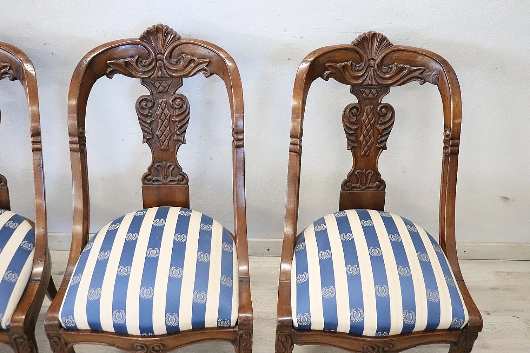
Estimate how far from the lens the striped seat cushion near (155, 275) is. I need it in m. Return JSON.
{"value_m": 1.46}

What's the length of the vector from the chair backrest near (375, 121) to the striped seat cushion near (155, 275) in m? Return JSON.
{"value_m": 0.70}

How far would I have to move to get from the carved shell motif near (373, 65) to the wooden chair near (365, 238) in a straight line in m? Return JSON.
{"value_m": 0.45}

